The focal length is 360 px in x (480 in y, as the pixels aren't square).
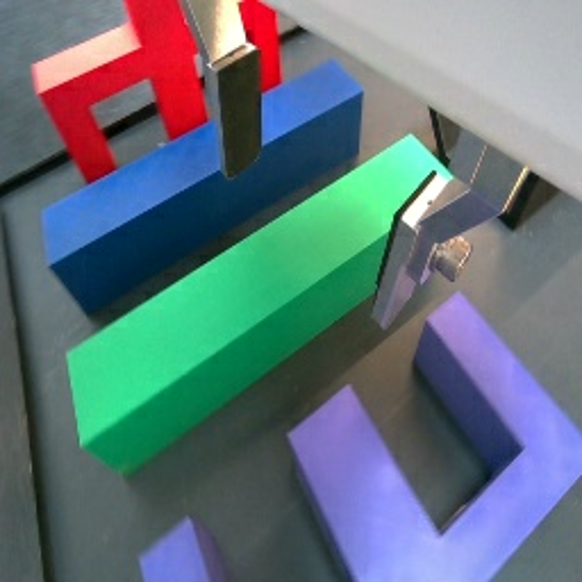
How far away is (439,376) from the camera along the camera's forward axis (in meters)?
0.166

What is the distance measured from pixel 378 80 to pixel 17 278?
29.0 centimetres

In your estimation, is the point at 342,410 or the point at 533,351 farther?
the point at 533,351

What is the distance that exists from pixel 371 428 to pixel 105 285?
16.2cm

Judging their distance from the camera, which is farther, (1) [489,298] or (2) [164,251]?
(2) [164,251]

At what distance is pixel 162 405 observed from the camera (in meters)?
0.155

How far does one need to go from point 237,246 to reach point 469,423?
124 millimetres

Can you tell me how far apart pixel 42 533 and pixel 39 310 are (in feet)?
0.335

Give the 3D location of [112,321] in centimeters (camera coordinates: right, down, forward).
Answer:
(-10.2, 1.3, 21.1)

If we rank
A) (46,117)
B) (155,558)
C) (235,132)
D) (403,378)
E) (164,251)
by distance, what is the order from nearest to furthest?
(155,558)
(235,132)
(403,378)
(164,251)
(46,117)

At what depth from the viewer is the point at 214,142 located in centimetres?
21.6

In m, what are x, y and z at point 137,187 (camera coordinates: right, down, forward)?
(-0.085, -0.046, 0.205)

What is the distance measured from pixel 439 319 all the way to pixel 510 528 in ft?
0.211

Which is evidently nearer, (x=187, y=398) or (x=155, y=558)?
(x=155, y=558)

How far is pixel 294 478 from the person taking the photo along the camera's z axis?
0.163m

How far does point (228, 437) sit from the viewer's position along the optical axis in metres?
0.174

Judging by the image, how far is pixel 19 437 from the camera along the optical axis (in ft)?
0.561

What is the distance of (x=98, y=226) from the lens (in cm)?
19.4

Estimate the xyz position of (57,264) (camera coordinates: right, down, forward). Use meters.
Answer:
(-0.120, -0.011, 0.187)

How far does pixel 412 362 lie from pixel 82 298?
0.611ft

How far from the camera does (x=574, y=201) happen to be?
220 millimetres

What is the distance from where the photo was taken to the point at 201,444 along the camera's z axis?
0.174 meters

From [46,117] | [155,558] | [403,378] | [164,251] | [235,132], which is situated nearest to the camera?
[155,558]
